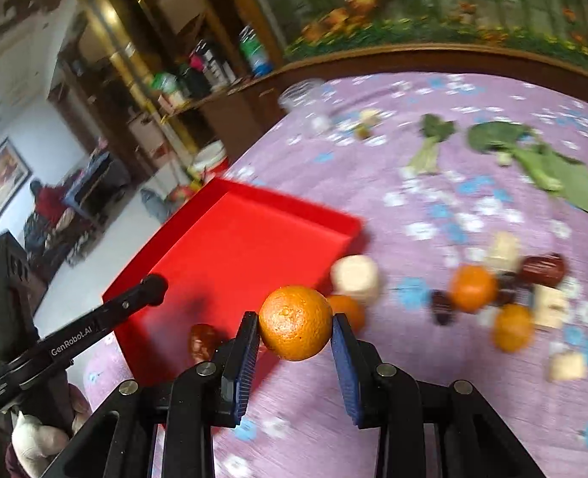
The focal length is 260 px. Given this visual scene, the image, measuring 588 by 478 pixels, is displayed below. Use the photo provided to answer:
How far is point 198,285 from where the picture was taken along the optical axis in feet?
0.874

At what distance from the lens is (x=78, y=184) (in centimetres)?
244.9

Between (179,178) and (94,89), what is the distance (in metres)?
2.057

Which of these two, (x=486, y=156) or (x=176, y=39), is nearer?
(x=486, y=156)

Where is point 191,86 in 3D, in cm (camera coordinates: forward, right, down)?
(137.7, -64.8, -98.5)

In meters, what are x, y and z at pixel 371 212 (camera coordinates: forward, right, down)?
(0.255, 0.078, -0.027)

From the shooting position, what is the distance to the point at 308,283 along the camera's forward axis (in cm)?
22.4

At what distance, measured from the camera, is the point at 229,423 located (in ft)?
0.206

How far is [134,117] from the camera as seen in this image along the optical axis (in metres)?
3.737

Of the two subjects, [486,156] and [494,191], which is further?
[486,156]

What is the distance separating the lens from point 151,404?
60mm

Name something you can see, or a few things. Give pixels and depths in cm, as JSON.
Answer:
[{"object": "red date", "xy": [203, 342], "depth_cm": 18.8}, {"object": "flowered purple tablecloth", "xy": [495, 376], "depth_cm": 11.6}, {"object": "red tray", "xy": [228, 251], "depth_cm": 28.5}]

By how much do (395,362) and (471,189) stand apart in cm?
18.9

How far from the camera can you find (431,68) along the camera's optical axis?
868 millimetres

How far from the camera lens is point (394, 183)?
0.271 metres

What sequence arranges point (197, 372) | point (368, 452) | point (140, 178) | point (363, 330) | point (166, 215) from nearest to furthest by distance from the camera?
1. point (197, 372)
2. point (368, 452)
3. point (363, 330)
4. point (166, 215)
5. point (140, 178)

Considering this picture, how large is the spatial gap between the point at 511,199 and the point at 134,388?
0.312 meters

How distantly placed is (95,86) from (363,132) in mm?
3816
